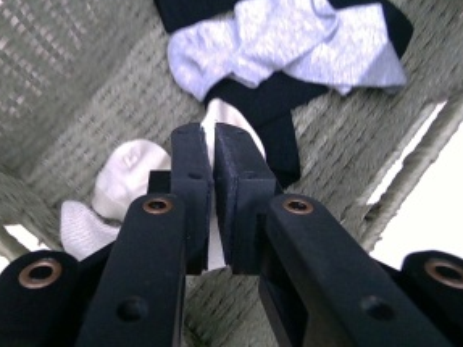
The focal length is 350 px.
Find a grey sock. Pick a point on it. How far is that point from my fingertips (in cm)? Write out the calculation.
Where the fingertips would meet: pixel (215, 159), depth ≈ 11.2 cm
Grey sock: pixel (284, 39), depth ≈ 27.8 cm
Ahead = object depth - fingertip depth = 27.8 - 11.2 = 16.6 cm
Right of the fingertips ≈ 7.0 cm
Down from the fingertips ≈ -9.3 cm
Total distance = √(ahead² + right² + down²) = √(16.6² + 7.0² + (-9.3)²) = 20.3 cm
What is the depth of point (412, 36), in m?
0.297
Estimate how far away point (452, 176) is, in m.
0.283
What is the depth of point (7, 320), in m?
0.051
